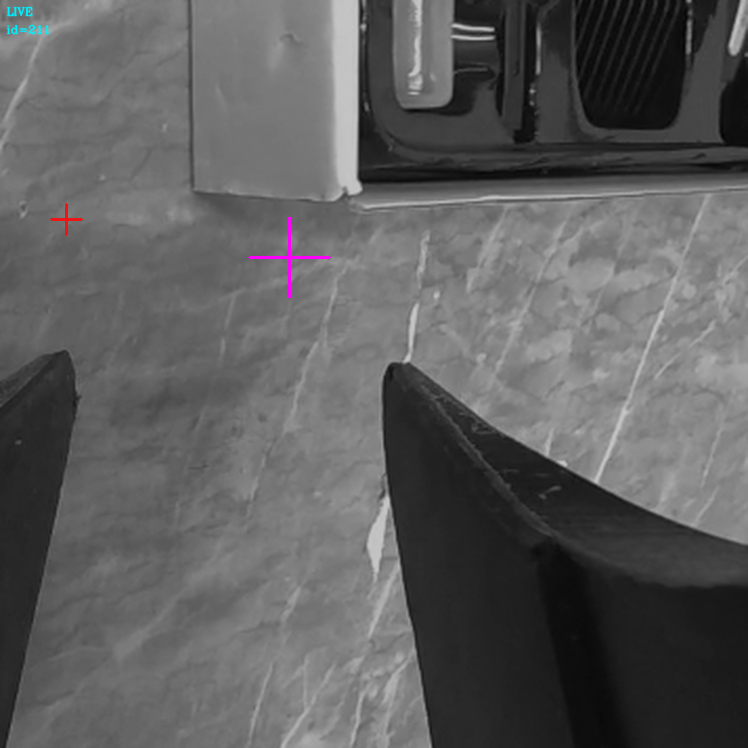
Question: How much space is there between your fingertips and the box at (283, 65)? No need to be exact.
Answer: approximately 64 mm

